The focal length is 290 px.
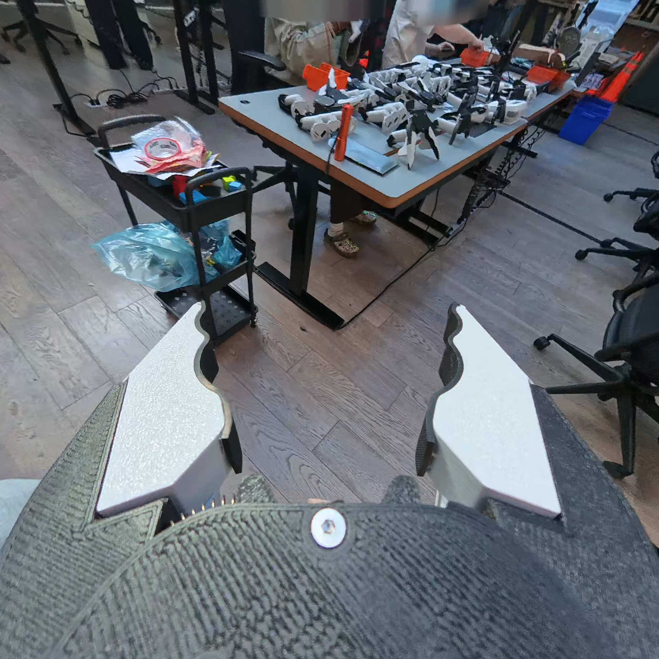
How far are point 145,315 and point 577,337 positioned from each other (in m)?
2.255

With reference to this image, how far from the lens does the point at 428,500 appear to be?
3.464 feet

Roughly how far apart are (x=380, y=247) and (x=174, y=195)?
1.341m

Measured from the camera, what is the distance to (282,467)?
3.437 ft

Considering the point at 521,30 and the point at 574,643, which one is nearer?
the point at 574,643

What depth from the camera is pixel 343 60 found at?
4.432 ft

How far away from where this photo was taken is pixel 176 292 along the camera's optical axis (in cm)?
133.6

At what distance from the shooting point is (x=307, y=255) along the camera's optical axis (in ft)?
4.176

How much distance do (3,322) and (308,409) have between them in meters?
1.316

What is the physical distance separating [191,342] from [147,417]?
0.031m

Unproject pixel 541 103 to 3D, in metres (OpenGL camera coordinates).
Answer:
(1.193, 1.281, -1.639)

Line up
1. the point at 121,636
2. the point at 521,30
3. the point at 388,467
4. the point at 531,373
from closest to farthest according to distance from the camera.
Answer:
the point at 121,636 < the point at 388,467 < the point at 531,373 < the point at 521,30

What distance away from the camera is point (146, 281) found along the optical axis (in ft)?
2.927

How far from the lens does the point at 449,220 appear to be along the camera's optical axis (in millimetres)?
2219

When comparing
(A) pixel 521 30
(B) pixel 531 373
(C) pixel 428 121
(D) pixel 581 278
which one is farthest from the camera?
(D) pixel 581 278

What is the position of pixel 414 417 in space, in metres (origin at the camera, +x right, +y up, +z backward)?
(0.350, -0.363, -1.232)

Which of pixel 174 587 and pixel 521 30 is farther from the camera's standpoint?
pixel 521 30

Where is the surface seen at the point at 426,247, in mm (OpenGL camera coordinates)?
(645, 552, -1954)

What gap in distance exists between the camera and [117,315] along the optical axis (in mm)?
1305

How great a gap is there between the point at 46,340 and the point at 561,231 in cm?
333.5

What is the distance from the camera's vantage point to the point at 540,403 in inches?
3.10

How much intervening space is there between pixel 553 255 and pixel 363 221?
1411 millimetres
